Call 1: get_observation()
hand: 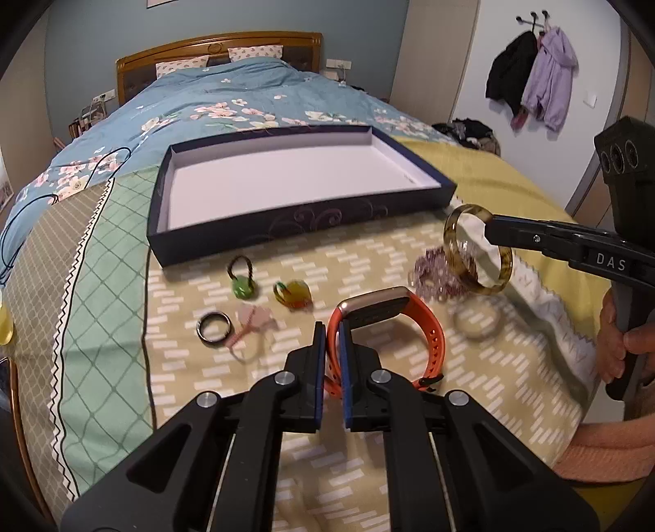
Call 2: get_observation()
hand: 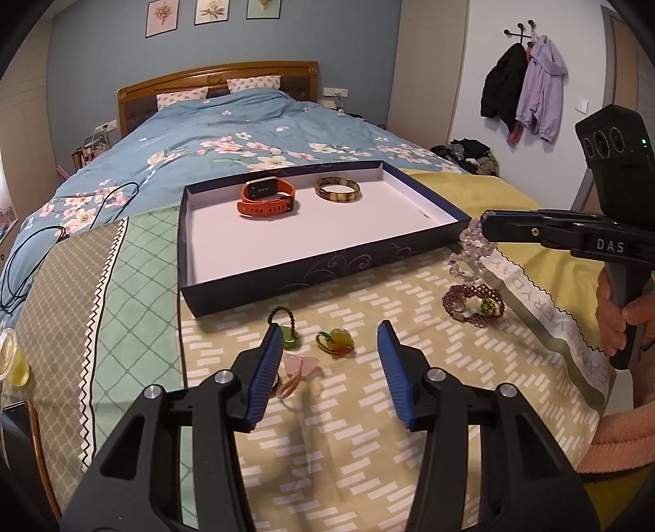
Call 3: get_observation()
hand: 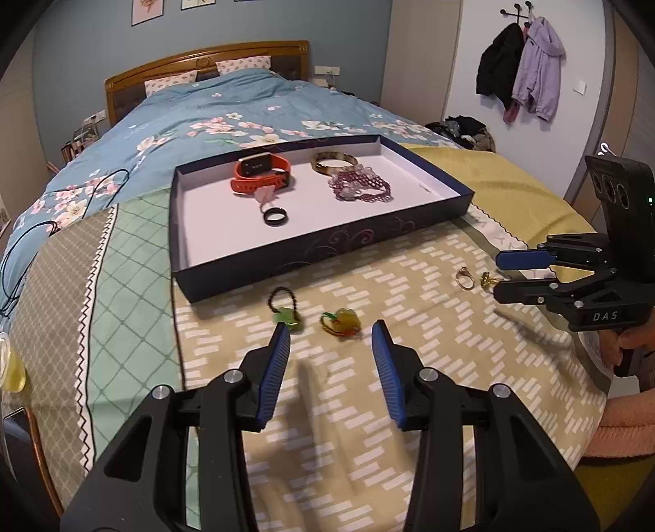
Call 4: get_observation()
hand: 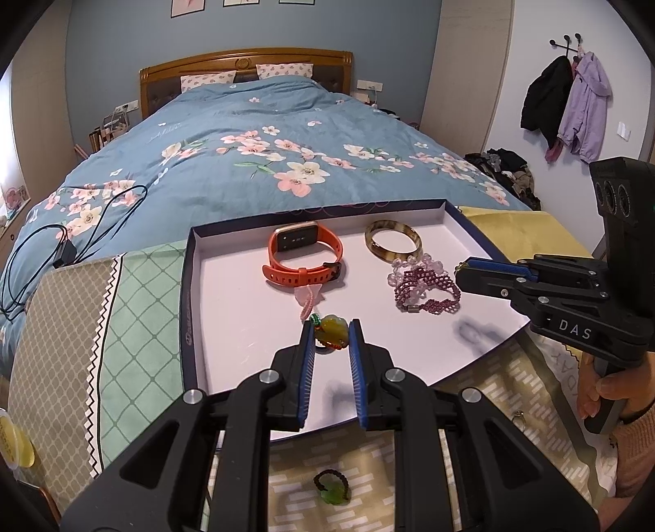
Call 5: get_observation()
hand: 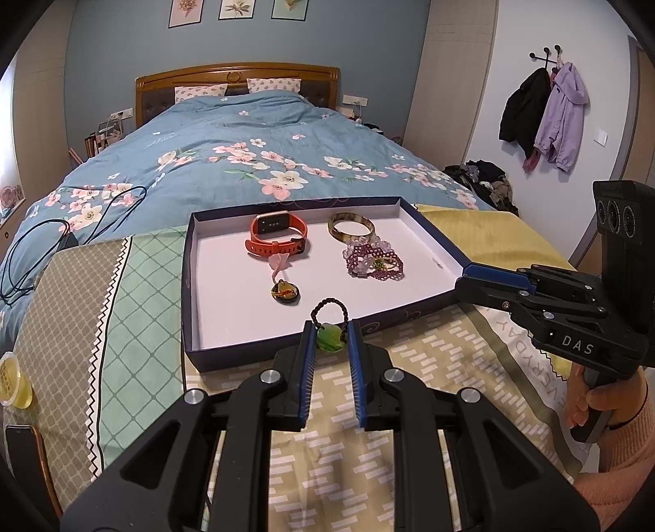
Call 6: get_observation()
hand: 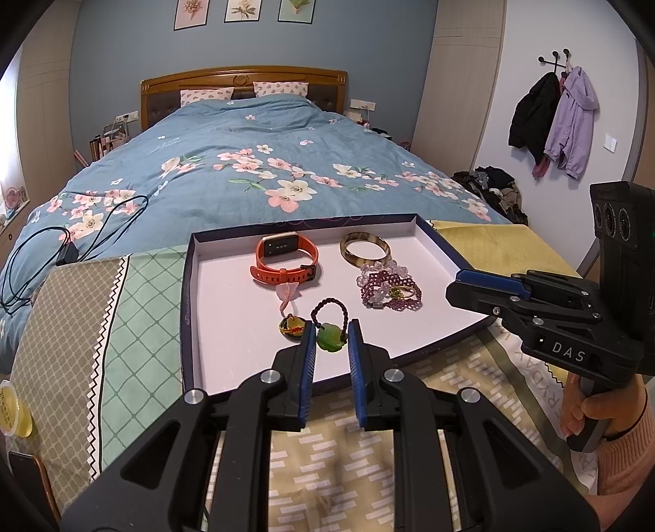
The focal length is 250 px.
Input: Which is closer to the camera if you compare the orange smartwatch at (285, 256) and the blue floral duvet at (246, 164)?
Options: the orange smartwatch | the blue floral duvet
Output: the orange smartwatch
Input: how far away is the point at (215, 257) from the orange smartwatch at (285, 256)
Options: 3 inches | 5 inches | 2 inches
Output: 3 inches
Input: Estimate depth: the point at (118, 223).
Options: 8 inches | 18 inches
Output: 18 inches
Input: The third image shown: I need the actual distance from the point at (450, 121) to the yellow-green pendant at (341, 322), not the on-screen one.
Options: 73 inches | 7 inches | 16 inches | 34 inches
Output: 73 inches
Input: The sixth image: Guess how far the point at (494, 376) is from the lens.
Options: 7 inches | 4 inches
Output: 7 inches
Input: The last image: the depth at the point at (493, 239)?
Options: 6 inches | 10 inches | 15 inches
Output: 15 inches
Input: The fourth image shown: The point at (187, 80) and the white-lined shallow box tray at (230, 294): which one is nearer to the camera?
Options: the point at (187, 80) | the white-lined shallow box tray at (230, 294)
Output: the white-lined shallow box tray at (230, 294)
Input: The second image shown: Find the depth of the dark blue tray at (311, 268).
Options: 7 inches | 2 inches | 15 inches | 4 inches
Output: 7 inches
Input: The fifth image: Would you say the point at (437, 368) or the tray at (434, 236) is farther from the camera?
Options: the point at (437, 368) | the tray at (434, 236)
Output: the tray at (434, 236)
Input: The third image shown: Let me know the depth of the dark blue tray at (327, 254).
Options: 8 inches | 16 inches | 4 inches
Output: 8 inches
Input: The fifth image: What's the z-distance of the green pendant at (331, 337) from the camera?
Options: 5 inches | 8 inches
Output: 5 inches
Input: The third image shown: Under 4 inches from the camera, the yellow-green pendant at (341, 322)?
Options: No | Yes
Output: No
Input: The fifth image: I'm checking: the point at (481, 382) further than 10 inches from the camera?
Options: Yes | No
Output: No
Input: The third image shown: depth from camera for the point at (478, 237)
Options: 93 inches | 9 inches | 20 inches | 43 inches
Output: 9 inches
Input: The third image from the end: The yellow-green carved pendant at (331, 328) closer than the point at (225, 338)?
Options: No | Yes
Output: Yes
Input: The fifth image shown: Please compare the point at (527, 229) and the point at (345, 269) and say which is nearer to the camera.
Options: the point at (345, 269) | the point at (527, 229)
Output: the point at (345, 269)
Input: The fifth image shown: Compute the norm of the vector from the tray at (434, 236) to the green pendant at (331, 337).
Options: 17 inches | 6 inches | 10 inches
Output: 10 inches
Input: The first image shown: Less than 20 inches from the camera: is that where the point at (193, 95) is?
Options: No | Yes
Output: No
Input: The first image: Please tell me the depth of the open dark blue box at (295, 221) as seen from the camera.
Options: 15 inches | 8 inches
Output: 8 inches
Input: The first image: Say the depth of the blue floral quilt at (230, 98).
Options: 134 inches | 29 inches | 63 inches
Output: 29 inches
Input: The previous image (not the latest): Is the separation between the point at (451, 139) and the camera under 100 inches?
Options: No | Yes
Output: Yes
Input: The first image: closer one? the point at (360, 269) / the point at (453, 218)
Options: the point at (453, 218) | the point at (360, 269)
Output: the point at (453, 218)
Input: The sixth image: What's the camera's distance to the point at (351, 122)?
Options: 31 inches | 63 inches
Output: 63 inches
